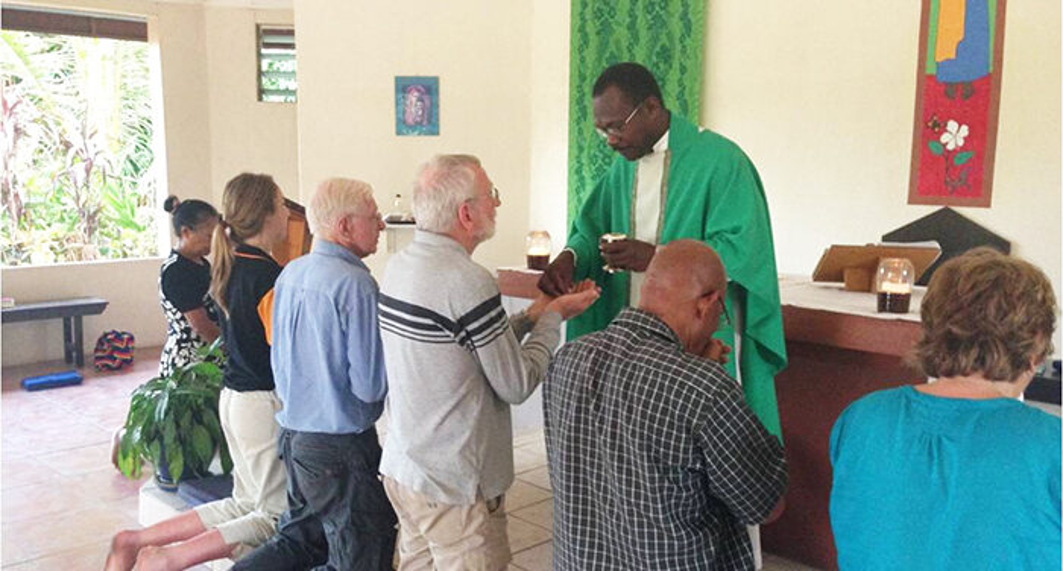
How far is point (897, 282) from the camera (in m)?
2.494
